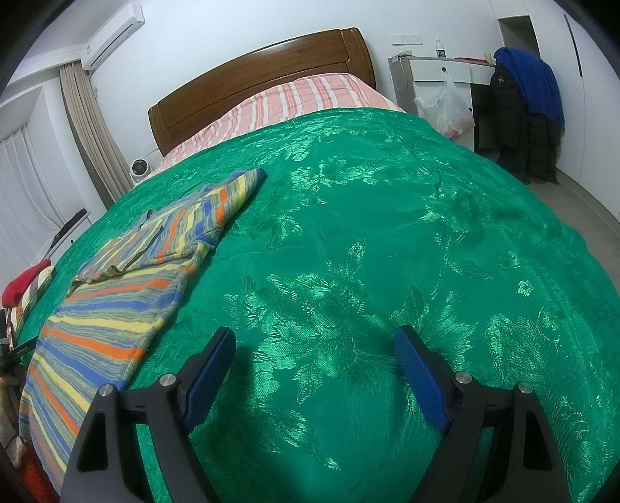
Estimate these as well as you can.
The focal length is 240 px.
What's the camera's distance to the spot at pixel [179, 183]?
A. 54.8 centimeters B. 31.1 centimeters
A. 54.8 centimeters
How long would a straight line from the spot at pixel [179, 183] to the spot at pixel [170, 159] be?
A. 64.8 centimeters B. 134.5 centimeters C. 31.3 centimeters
B. 134.5 centimeters
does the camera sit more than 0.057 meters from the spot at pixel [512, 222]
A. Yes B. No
A. Yes
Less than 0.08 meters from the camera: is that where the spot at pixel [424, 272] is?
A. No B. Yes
A. No
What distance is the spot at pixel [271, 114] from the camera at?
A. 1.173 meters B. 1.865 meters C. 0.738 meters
A. 1.173 meters
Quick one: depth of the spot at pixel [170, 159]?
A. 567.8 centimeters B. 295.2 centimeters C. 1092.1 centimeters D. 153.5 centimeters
D. 153.5 centimeters
